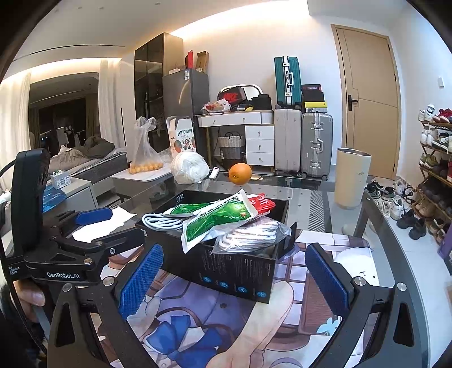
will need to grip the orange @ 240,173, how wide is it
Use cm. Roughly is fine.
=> 7 cm
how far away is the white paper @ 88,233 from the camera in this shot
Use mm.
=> The depth is 294 mm.
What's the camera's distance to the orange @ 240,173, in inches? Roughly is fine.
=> Somewhere near 19 in.
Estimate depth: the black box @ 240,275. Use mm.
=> It's about 158 mm away.
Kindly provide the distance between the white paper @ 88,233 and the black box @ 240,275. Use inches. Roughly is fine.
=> Somewhere around 15 in.
